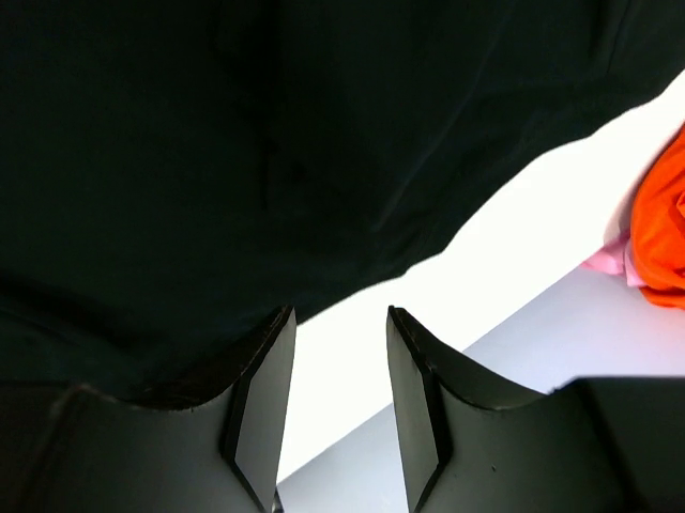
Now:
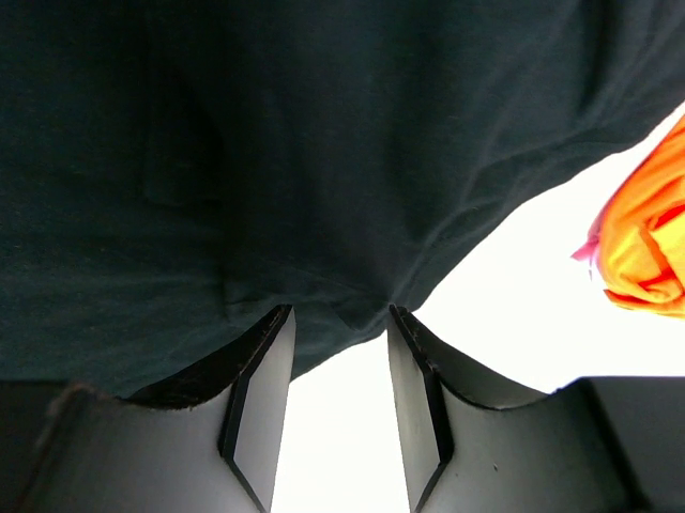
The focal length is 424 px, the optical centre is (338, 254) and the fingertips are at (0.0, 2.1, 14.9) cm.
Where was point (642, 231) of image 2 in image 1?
[671, 210]
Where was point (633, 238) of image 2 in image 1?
[662, 219]
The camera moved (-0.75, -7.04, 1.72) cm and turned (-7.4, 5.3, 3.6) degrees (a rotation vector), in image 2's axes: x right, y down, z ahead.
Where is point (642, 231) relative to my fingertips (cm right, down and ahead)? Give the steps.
Match in image 1: (671, 210)
Lens distortion: small
With the camera's turn undone = (671, 210) rotated by (7.4, -5.3, -3.6) degrees = (614, 139)
Parallax in y = 139 − 231 = -92 px
Pixels from centre = 139 − 254 = -115 px
Depth = (focal length × move down − pixels from centre × move ahead) ÷ parallax = (424 × (-7.04) − (-115) × 1.72) ÷ (-92) = (-2984.96 − (-197.8)) ÷ (-92) = -2787.16 ÷ (-92) = 30.3 cm
Right of the camera ≈ 22.1 cm
Down from the camera ≈ -1.7 cm
From the fingertips = (right, down, depth) − fingertips = (22.1, -1.7, 30.3) − (0.0, 2.1, 14.9) = (22.1, -3.8, 15.4) cm
Would closing now pinch that exact spot? no
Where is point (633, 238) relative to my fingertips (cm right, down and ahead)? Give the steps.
Match in image 1: (662, 219)
Lens distortion: small
With the camera's turn undone = (662, 219) rotated by (7.4, -5.3, -3.6) degrees = (606, 149)
Parallax in y = 149 − 238 = -89 px
Pixels from centre = 149 − 254 = -105 px
Depth = (focal length × move down − pixels from centre × move ahead) ÷ parallax = (424 × (-7.04) − (-105) × 1.72) ÷ (-89) = (-2984.96 − (-180.6)) ÷ (-89) = -2804.36 ÷ (-89) = 31.5 cm
Right of the camera ≈ 22.2 cm
Down from the camera ≈ -1.2 cm
From the fingertips = (right, down, depth) − fingertips = (22.2, -1.2, 31.5) − (0.0, 2.1, 14.9) = (22.2, -3.3, 16.6) cm
Would closing now pinch that exact spot? no
